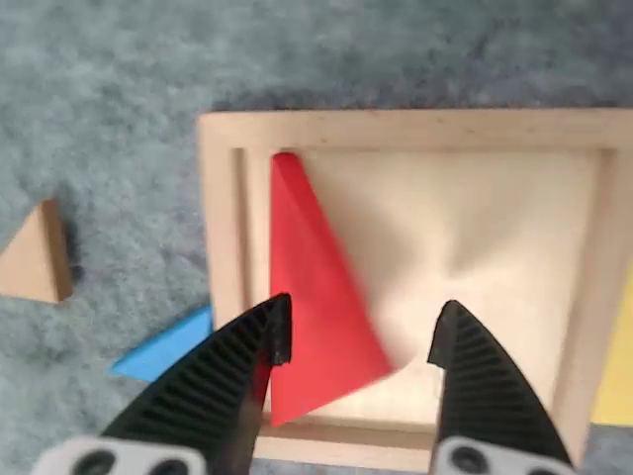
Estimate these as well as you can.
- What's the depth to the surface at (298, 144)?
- 128 millimeters
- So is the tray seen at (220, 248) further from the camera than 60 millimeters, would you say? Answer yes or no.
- yes
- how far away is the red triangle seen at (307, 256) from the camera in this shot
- 132 millimeters
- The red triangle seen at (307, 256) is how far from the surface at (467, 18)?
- 79 millimeters
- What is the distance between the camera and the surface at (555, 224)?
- 132 millimeters
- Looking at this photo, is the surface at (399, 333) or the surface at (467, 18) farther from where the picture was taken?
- the surface at (399, 333)
